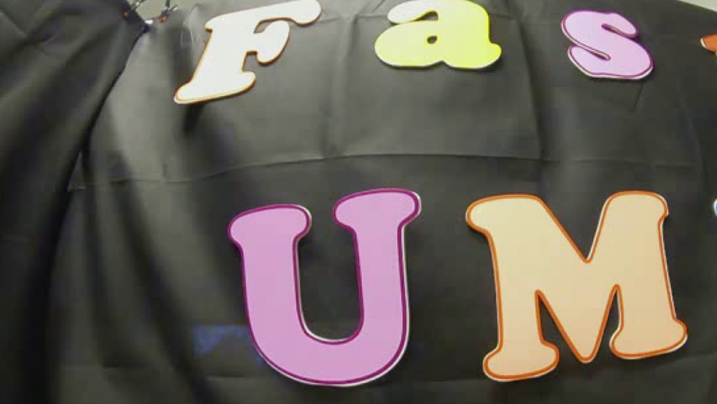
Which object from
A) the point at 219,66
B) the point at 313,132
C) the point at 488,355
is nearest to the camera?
the point at 488,355

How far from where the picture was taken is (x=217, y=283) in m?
0.635

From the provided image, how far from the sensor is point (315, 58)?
0.774 meters

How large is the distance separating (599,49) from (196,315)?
913mm

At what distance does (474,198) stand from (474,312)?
0.636ft

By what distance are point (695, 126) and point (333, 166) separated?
2.170ft

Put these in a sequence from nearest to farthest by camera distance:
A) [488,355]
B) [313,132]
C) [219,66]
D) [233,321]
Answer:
[488,355], [233,321], [313,132], [219,66]

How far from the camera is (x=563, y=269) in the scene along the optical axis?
0.544m

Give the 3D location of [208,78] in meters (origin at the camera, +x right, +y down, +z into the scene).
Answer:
(-0.311, -0.297, 0.797)

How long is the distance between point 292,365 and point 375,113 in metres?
0.472

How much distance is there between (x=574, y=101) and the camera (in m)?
0.655

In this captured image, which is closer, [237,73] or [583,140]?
[583,140]

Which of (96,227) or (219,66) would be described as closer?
(96,227)

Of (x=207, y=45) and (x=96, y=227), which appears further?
(x=207, y=45)

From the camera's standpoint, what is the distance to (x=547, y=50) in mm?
710

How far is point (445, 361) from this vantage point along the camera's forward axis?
538 mm

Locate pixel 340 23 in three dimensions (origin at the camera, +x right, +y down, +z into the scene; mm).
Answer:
(-56, -426, 810)

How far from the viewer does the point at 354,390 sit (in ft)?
1.813

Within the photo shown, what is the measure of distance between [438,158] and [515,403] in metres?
0.435

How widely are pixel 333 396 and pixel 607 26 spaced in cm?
96.9

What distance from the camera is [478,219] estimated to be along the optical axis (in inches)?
23.42

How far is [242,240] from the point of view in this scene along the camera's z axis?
647 millimetres

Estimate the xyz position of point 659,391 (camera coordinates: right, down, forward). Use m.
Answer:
(0.440, 0.300, 0.441)
